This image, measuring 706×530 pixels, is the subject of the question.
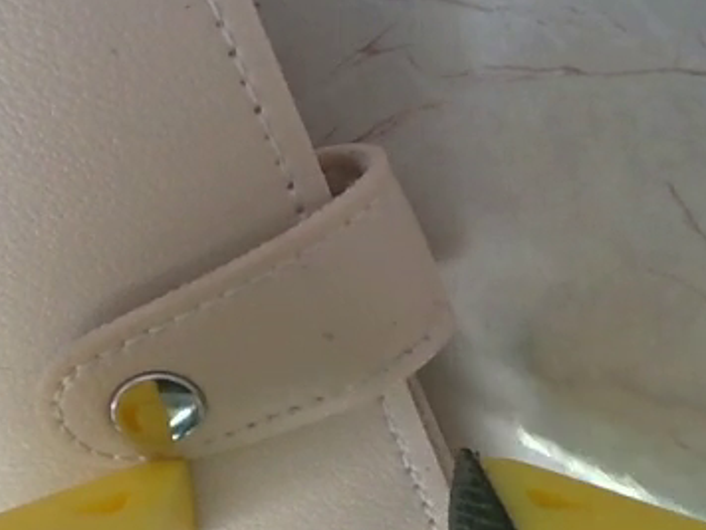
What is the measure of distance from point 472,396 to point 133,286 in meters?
0.047

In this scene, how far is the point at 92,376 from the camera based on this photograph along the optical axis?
3.24 inches

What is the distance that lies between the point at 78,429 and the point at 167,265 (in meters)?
0.021

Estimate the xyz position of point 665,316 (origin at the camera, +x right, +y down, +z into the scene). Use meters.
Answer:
(0.033, 0.005, 0.084)

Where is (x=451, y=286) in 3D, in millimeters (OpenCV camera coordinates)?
(12, 3, 97)

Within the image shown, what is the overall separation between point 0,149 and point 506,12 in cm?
5.2

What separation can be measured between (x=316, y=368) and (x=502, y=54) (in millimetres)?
39

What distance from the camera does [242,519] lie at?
0.098m

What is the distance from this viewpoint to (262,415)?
0.088 meters

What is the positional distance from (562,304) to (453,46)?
0.032 metres

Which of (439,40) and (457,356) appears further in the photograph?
(457,356)

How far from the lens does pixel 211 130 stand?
7.9cm

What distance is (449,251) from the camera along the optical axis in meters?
0.095

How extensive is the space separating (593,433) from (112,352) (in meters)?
0.058

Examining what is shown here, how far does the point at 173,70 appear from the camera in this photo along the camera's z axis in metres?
0.076

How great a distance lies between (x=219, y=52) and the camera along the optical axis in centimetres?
7.7

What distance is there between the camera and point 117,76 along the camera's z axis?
0.075 metres

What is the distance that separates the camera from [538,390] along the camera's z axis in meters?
0.098

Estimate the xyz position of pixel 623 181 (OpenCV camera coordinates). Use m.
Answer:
(0.027, -0.008, 0.079)
